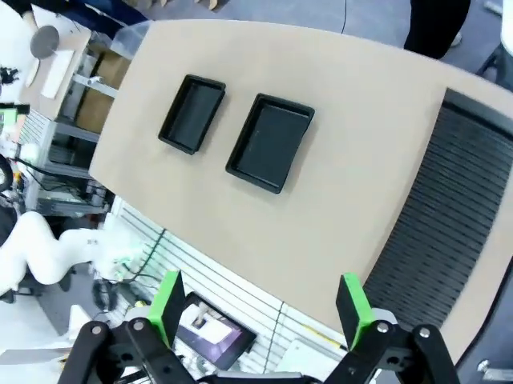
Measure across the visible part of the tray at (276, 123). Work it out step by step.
Actual span ≈ 12.6 cm
Edges: (242, 129), (295, 151)
Apparent span = √((295 - 242)² + (151 - 129)²) = 57 px
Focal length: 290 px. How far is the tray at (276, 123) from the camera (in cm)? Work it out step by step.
Distance = focal length · actual span / apparent span = 290 · 12.6 / 57 = 64.1 cm
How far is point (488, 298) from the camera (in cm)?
39.0
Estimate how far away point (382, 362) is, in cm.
8.7
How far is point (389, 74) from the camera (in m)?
0.51
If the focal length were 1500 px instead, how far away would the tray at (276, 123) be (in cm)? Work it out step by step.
Distance = focal length · actual span / apparent span = 1500 · 12.6 / 57 = 331.6 cm
